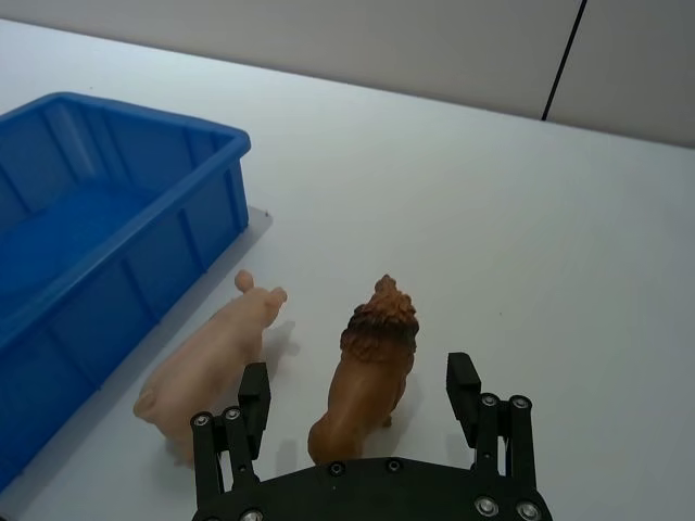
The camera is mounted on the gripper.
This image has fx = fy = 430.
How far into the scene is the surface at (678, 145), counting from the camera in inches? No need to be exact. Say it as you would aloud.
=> seventeen inches
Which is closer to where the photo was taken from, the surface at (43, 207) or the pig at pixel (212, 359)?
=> the pig at pixel (212, 359)
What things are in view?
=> toy pig, toy lion, blue bin, black gripper, white table
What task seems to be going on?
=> picking up toy animals
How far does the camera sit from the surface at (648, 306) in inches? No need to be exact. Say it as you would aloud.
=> eleven inches
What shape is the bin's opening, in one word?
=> rectangular
